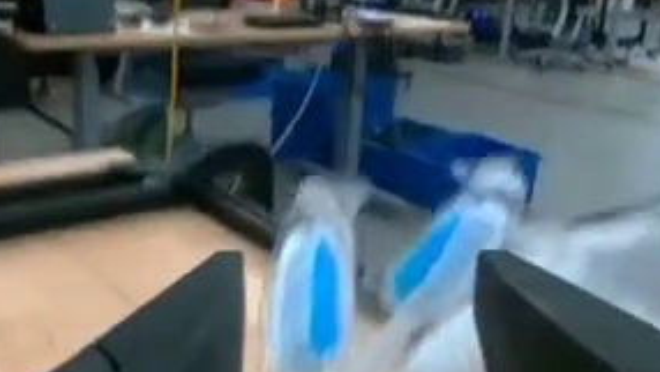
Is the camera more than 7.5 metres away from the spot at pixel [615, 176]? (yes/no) no
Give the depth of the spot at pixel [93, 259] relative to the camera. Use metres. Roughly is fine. 0.51 metres
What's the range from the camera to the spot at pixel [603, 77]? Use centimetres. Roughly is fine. 582 centimetres
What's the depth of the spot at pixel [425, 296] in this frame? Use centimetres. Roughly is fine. 16 centimetres
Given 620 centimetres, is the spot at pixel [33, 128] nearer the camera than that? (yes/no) yes
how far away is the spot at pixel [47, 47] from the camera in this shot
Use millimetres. 1890 millimetres
